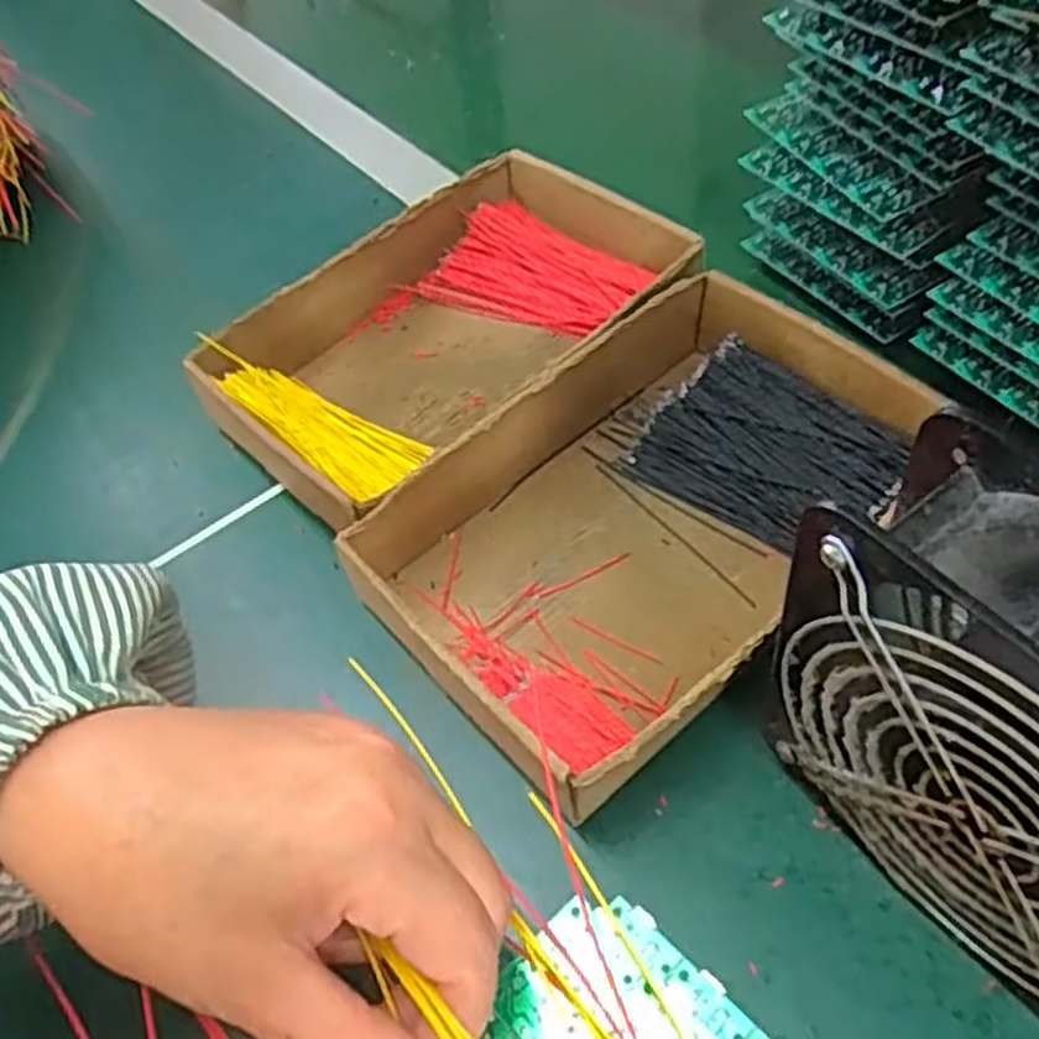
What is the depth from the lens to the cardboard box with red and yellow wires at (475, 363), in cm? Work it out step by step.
Edges: (249, 457), (610, 191)
True span across the view ~ 22.6 cm
Span in the image = sqrt((610 - 249)**2 + (457 - 191)**2) = 448 px
Focal length ~ 950 px
Depth = focal length * true span / span in the image = 950 * 22.6 / 448 = 47.9 cm
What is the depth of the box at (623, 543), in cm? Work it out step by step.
Edges: (463, 714), (860, 345)
True span across the view ~ 23.0 cm
Span in the image = sqrt((860 - 463)**2 + (714 - 345)**2) = 542 px
Depth = focal length * true span / span in the image = 950 * 23.0 / 542 = 40.3 cm
